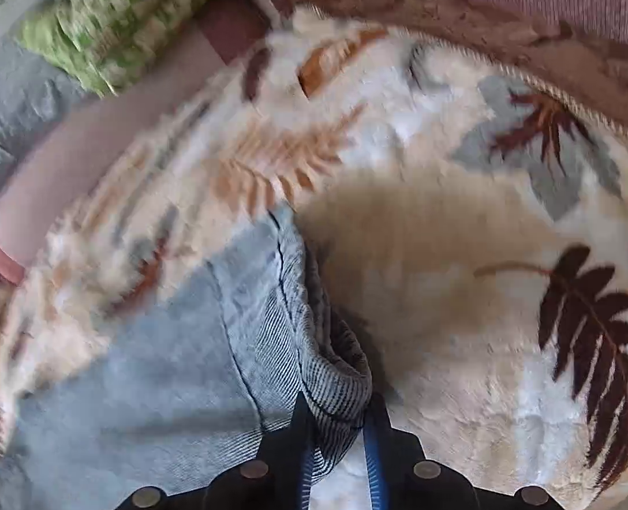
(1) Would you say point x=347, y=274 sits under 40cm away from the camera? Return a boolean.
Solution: true
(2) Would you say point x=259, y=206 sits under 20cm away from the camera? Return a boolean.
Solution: false
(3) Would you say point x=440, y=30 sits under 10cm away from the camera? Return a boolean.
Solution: false
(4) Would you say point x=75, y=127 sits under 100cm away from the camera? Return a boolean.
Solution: true
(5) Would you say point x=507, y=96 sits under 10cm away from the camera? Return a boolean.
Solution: false
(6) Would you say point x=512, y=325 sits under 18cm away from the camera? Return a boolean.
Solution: true
